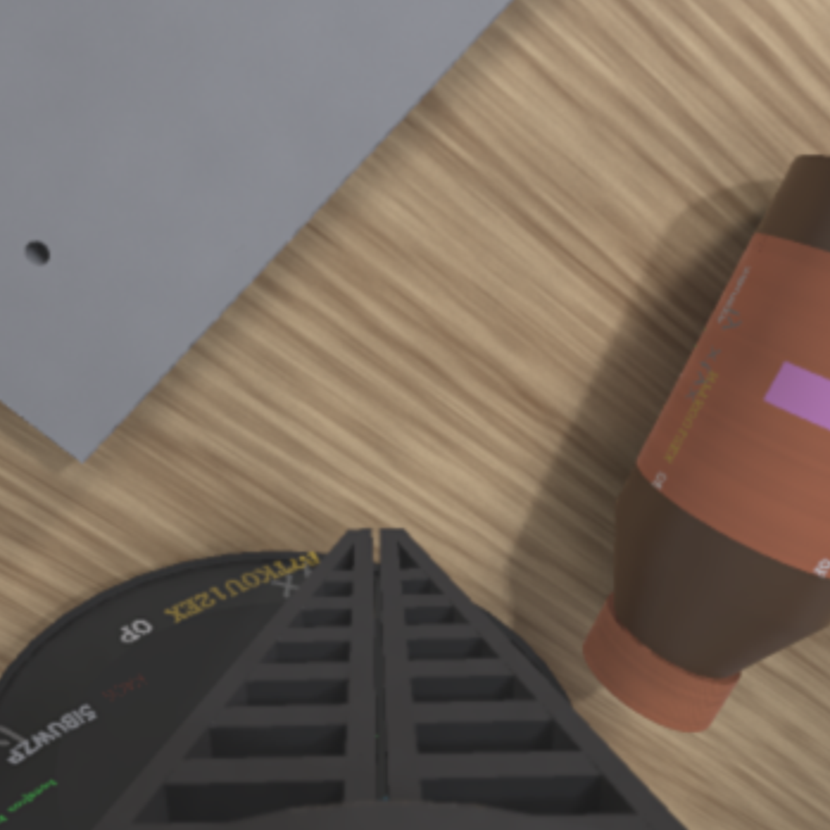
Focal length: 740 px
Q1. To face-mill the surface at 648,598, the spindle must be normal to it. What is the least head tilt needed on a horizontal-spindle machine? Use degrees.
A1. 26

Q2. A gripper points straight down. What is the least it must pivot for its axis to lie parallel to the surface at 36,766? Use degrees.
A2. 73

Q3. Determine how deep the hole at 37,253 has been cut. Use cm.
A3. 0.6

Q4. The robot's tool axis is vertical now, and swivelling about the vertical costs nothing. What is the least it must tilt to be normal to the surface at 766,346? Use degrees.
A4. 64

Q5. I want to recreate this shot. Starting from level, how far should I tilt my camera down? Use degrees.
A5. 68

